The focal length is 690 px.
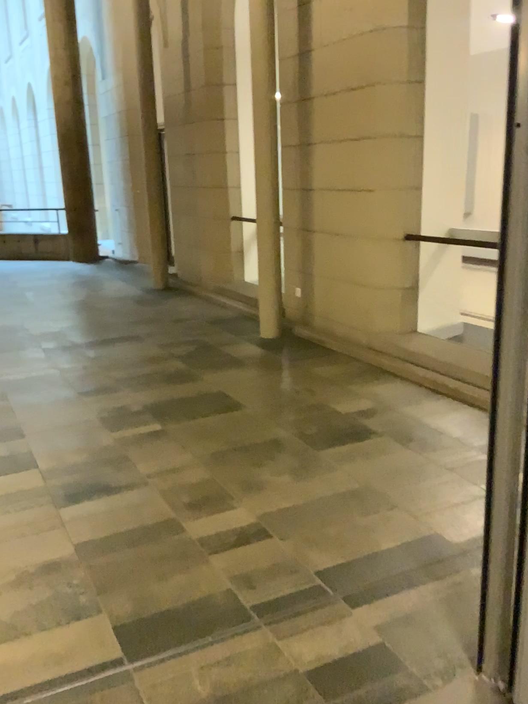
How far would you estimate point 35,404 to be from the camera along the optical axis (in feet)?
15.0

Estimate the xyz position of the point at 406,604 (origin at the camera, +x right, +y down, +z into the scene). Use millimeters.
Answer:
(493, 876, 2393)

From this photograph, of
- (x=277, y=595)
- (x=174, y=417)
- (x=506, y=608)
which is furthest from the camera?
(x=174, y=417)

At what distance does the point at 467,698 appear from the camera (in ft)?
6.45

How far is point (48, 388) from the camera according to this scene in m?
4.86

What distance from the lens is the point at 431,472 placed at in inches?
135

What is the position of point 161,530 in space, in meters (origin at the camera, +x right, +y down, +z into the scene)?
(-0.44, 0.76, 2.95)

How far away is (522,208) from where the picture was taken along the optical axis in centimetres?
165

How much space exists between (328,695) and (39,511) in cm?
171

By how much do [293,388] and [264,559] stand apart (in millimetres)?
2044

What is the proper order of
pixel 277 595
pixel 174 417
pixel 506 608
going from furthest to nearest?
pixel 174 417 > pixel 277 595 > pixel 506 608

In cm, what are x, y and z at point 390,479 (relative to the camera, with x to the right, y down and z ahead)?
(61, 62, 336)

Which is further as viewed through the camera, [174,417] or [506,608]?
[174,417]

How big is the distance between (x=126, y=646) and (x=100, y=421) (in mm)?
2146

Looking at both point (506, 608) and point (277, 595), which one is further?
point (277, 595)

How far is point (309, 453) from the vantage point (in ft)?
12.1

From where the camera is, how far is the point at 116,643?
2.25 metres

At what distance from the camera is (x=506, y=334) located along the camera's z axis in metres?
1.75

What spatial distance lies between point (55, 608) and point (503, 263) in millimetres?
1899

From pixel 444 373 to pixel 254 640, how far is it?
289 centimetres

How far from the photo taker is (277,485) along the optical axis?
10.9ft

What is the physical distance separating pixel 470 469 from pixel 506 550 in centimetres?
161
